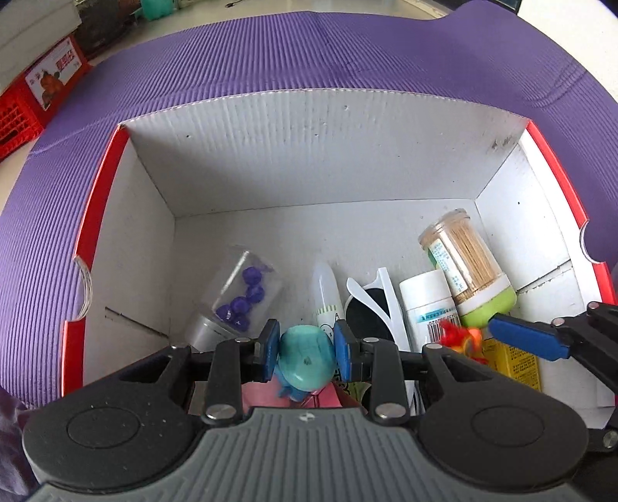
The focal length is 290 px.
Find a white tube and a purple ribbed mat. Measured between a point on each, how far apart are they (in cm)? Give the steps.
White tube: pixel (327, 294), depth ≈ 19.1 cm
Purple ribbed mat: pixel (270, 50), depth ≈ 42.3 cm
Gap across the image ≈ 40.4 cm
Depth gap = 42.3 - 19.1 = 23.2 cm
Straight-line distance = √(gap across the image² + depth gap²) = √(40.4² + 23.2²) = 46.6 cm
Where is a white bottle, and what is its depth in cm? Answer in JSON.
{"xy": [427, 301], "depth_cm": 16.9}
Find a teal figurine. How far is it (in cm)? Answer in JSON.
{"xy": [305, 357], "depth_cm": 12.7}
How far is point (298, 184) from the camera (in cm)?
20.6
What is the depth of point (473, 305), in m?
0.164
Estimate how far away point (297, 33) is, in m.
0.467
